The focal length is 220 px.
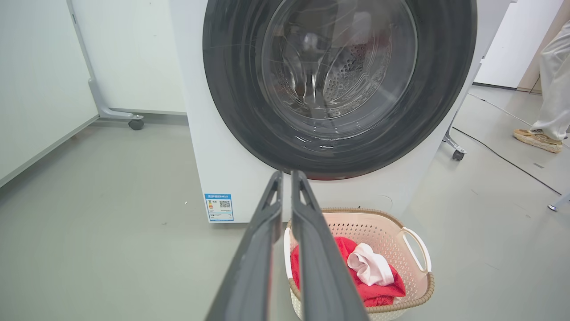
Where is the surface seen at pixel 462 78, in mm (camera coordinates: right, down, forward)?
(329, -173, 394)

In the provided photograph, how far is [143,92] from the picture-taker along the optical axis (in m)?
0.910

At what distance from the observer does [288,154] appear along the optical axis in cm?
47.7

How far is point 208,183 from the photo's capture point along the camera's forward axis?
0.560m

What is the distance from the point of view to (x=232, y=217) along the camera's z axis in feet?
1.956

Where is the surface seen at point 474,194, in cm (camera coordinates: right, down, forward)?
(75.4, 9.5, 85.0)

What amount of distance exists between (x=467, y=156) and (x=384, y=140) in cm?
100.3

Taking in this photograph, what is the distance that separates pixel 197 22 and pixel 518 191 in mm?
1356

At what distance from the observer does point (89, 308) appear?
37.3 cm

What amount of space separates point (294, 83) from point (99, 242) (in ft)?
1.837

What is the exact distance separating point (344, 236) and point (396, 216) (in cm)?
24.4

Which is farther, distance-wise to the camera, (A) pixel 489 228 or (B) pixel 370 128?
(A) pixel 489 228

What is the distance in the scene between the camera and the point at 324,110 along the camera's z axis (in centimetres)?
46.7

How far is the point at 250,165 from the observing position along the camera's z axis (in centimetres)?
53.1

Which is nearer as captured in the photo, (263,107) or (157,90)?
(263,107)

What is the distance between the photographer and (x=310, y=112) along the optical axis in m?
0.462

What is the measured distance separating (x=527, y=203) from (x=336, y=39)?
43.00 inches

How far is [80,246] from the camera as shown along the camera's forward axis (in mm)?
463

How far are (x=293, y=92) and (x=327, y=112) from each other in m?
0.085

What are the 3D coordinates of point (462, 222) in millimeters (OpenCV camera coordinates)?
(589, 173, 711)

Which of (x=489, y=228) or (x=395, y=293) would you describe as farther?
(x=489, y=228)
